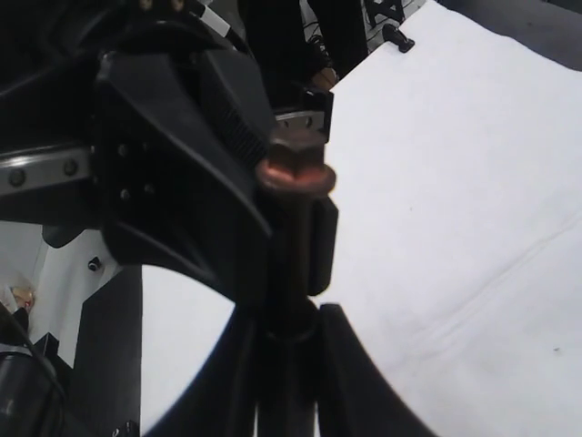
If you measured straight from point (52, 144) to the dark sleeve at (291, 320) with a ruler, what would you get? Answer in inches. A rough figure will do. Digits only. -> 4
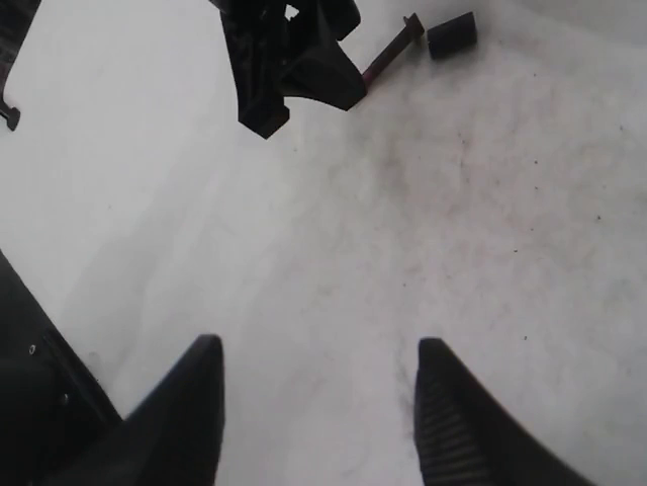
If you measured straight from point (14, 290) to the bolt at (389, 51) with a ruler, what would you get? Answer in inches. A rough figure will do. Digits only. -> 17
